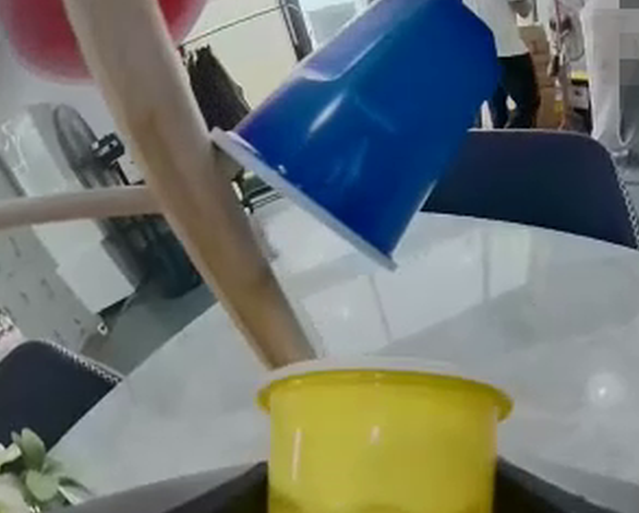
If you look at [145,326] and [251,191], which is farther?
[251,191]

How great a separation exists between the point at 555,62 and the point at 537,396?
10.756 ft

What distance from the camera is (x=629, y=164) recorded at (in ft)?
5.893

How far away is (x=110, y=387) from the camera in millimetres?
439

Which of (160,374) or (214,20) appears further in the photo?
(214,20)

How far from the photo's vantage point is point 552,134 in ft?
1.308

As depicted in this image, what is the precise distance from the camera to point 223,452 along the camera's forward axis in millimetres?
261

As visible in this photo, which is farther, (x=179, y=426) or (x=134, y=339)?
(x=134, y=339)

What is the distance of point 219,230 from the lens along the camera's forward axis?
0.100 meters

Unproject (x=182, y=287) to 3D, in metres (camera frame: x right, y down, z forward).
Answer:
(-0.971, 0.199, 2.299)

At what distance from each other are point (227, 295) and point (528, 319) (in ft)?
0.887

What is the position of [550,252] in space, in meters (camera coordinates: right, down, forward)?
(0.261, -0.012, 0.320)

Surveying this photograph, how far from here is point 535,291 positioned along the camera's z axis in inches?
11.12

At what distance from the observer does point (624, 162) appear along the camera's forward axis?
181.7 centimetres

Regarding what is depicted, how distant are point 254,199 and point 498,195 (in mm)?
3011

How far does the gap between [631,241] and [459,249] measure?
8.94 inches

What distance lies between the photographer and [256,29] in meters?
2.633
